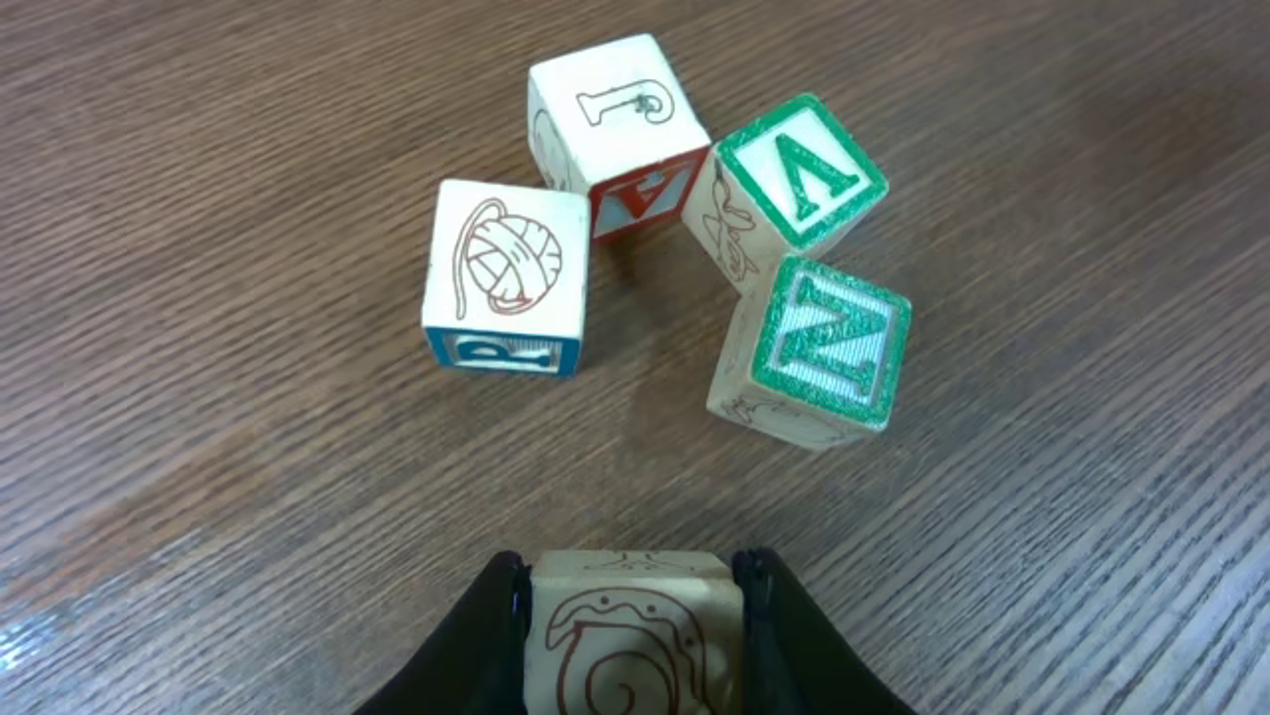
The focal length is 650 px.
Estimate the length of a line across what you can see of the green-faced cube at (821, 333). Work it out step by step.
Actual size ≈ 3.8 cm
Endpoints: (787, 439), (842, 273)
Size in the image = √((842 - 787)² + (439 - 273)²) = 175 px
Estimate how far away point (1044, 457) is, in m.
0.16
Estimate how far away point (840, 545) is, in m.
0.15
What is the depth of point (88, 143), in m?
0.14
